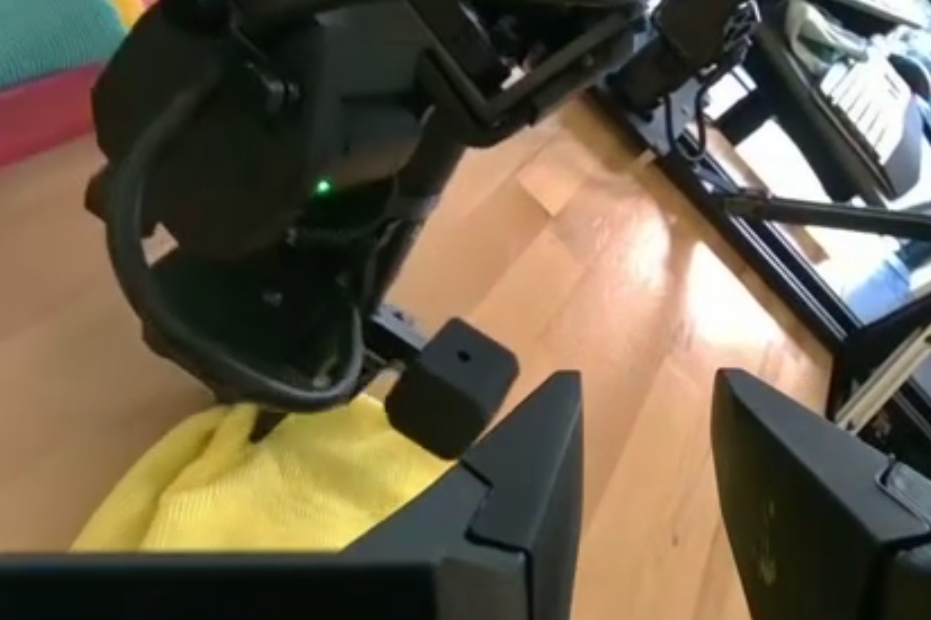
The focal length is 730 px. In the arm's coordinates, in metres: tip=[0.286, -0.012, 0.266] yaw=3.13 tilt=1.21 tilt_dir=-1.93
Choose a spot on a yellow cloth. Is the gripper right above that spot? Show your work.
Yellow cloth: pixel (291, 492)
Where the gripper would land: below the image
Offset right in the image ~ 0.045 m
Offset up in the image ~ 0.099 m
Image right, in the arm's axes = (cos(yaw), sin(yaw)) = (cos(3.13), sin(3.13)) = (-1.000, 0.012)
Image up, in the arm's axes = (-sin(yaw), cos(yaw)) = (-0.012, -1.000)
Move = offset right * image right + offset up * image up = 0.045 * (-1.000, 0.012) + 0.099 * (-0.012, -1.000) = (-0.046, -0.098) m
Goal = tip + move = (0.286, -0.012) + (-0.046, -0.098) = (0.240, -0.110) m
Length of the move = sqrt((-0.046)**2 + (-0.098)**2) = 0.108 m
Lined up (within 0.02 m)? 0.108 >= 0.02, so no
